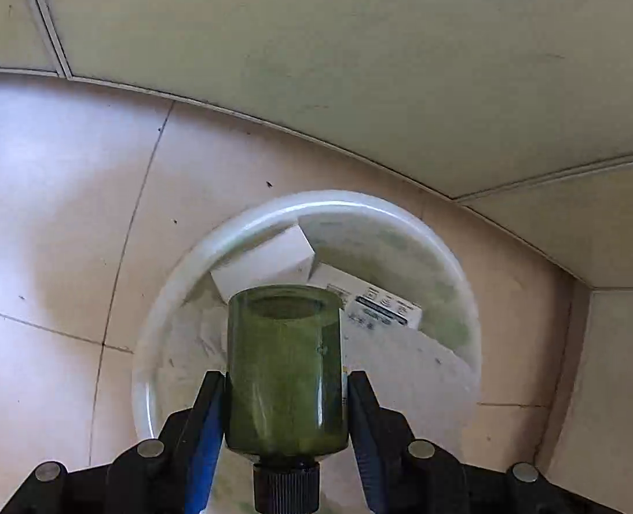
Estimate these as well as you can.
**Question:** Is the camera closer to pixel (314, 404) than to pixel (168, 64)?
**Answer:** Yes

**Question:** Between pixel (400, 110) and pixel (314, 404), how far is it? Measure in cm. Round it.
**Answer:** That's roughly 17 centimeters.

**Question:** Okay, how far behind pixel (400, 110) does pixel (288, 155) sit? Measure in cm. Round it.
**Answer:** Depth difference is 8 centimeters.

